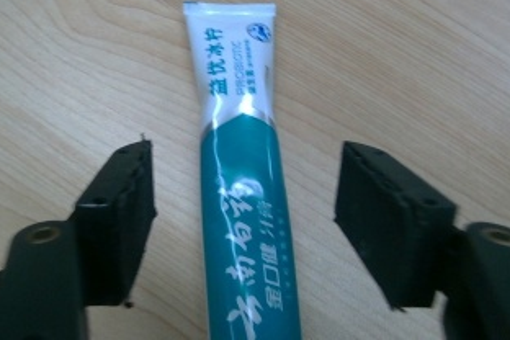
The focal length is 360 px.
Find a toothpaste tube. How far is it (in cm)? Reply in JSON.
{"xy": [247, 241], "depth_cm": 12.5}
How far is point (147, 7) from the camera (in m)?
0.186
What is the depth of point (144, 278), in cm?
14.1
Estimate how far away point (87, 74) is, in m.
0.172
